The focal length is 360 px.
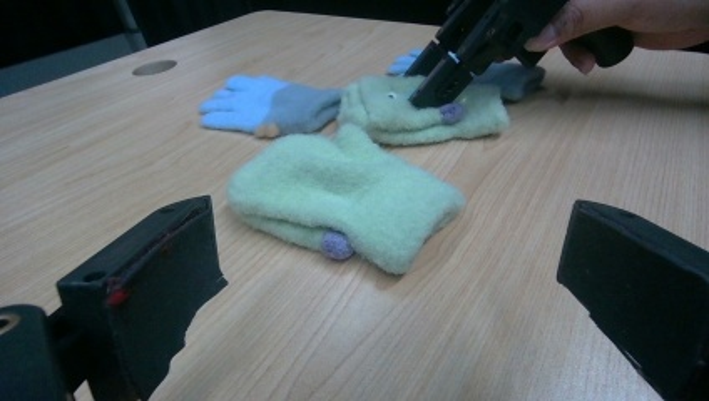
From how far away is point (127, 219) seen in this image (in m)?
0.21

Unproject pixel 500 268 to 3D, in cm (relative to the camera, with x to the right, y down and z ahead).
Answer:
(6.6, 3.0, 16.3)

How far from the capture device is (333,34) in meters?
0.46

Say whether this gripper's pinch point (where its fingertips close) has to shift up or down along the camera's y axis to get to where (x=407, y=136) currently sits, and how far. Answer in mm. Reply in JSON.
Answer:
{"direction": "up", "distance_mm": 51}

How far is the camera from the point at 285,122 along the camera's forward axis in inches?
10.25

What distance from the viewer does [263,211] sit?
0.595ft

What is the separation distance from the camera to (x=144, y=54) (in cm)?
46.8

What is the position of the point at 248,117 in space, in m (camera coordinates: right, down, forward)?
(-0.083, -0.065, 0.282)

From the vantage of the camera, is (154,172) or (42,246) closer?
(42,246)

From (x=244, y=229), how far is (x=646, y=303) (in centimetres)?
17.2

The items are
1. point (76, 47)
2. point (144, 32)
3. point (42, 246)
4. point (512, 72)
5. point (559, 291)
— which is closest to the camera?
point (559, 291)

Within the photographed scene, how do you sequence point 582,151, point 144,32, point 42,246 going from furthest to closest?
point 144,32, point 582,151, point 42,246

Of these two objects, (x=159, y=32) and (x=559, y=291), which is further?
(x=159, y=32)

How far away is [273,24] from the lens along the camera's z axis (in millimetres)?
526

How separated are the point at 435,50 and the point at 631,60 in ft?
0.69

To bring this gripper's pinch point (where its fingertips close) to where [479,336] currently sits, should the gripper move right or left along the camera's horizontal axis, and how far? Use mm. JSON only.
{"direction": "right", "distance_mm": 38}

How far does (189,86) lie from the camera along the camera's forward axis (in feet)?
1.20

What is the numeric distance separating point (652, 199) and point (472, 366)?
0.466 ft

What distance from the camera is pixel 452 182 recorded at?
0.21 metres

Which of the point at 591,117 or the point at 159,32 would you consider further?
the point at 159,32

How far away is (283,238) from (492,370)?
0.11m

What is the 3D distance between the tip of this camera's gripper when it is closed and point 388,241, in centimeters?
4.7

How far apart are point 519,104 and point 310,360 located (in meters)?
0.25

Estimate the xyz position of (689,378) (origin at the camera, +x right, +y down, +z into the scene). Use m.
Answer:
(0.056, 0.030, 0.060)

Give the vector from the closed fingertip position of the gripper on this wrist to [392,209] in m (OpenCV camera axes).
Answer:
(0.008, -0.003, 0.058)

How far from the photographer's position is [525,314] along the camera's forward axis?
0.14 meters
